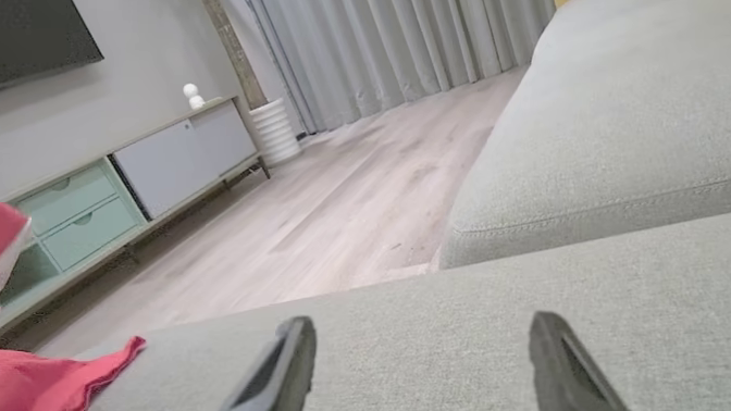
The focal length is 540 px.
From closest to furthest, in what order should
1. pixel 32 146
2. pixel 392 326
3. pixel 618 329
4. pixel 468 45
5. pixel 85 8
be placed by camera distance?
1. pixel 618 329
2. pixel 392 326
3. pixel 32 146
4. pixel 85 8
5. pixel 468 45

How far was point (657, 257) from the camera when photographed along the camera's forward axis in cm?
30.2

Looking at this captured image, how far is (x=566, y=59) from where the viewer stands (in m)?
1.054

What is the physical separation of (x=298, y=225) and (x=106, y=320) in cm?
76.2

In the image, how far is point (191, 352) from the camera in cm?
44.4

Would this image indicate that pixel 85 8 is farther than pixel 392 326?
Yes

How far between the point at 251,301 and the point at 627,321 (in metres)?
1.407

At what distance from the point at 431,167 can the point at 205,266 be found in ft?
3.105

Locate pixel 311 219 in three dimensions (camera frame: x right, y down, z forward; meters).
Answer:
(-0.205, 0.058, 2.124)

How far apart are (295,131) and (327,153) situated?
3.625 ft

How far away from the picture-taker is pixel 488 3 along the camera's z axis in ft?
11.349

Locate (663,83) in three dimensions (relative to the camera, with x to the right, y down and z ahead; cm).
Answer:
(36.2, -15.0, 64.9)

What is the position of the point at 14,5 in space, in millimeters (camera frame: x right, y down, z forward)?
(-1454, -819, 2479)

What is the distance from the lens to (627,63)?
811 millimetres

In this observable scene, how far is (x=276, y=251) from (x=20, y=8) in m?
1.620

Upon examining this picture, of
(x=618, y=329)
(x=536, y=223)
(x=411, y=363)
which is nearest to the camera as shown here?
(x=618, y=329)

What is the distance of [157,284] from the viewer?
2.123m

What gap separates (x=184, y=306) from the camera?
5.830 feet

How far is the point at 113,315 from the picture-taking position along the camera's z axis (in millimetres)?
1974

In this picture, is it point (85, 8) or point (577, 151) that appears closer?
point (577, 151)

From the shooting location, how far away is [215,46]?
12.053ft

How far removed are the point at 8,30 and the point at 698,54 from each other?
261.2 centimetres

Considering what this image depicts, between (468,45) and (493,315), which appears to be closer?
(493,315)
